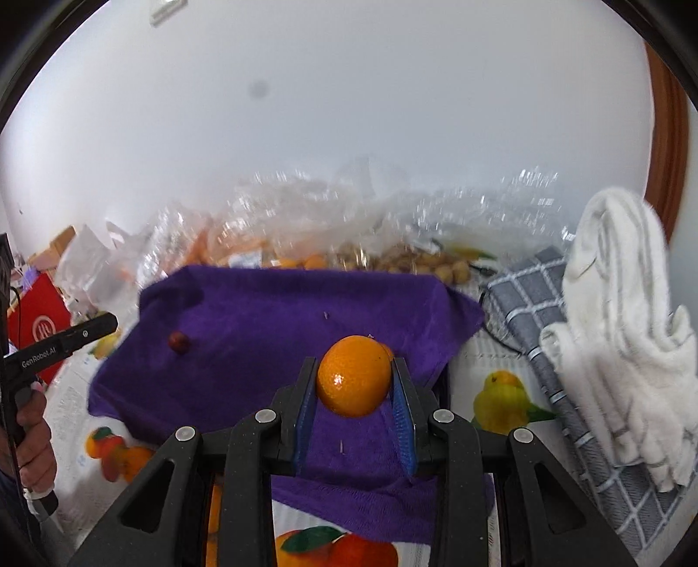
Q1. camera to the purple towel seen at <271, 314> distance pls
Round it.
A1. 0.28 metres from the camera.

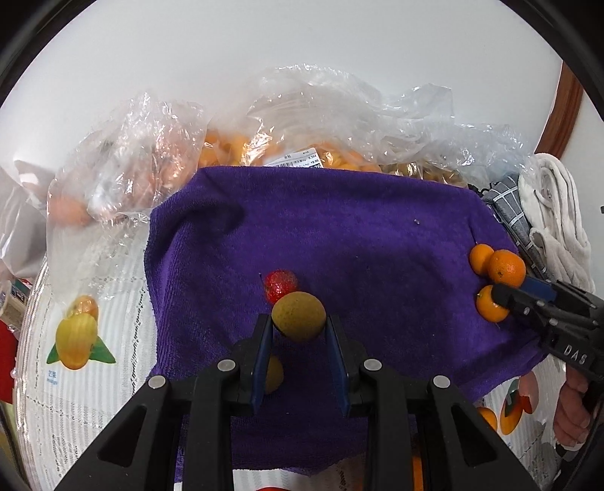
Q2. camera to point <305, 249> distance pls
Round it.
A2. 0.18 metres from the camera.

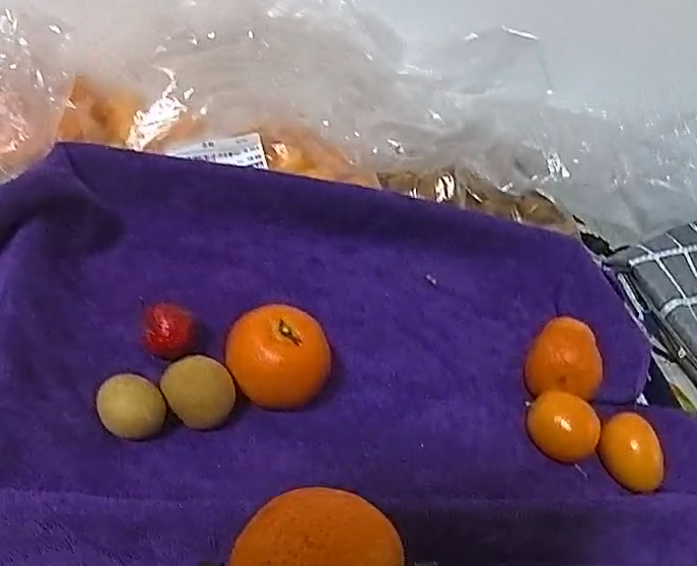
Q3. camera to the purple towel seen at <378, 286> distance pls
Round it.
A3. 0.34 metres from the camera.

